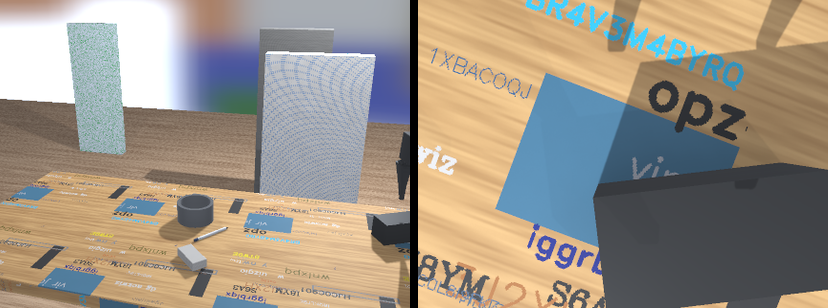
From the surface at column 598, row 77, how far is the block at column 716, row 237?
105mm
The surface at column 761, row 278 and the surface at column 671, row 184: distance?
56mm
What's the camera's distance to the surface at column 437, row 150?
219mm
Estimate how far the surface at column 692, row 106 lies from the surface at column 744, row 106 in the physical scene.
29mm
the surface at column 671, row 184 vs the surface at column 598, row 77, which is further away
The surface at column 598, row 77
